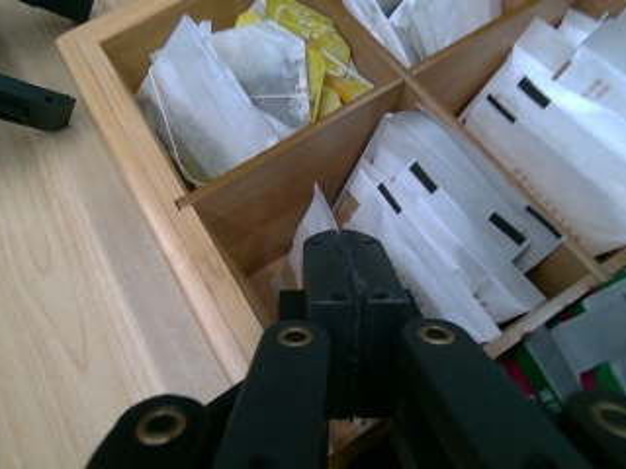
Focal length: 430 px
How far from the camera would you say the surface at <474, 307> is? 10.7 cm.
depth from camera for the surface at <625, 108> 11.4 cm.
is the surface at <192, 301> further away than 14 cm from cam Nope.
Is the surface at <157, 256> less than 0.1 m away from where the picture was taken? Nope.
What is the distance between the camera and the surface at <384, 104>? 12.0 cm.
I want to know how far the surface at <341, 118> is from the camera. 11.6 cm.
